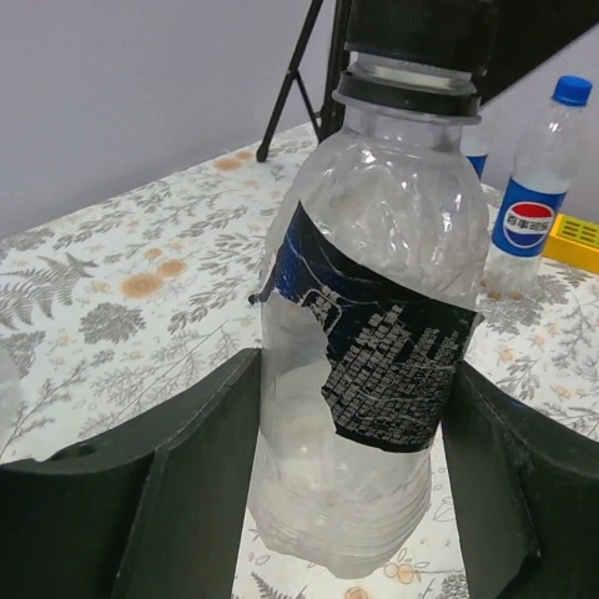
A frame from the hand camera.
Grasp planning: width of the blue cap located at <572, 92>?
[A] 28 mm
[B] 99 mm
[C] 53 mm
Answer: A
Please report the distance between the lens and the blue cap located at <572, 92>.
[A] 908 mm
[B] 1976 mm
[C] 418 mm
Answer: C
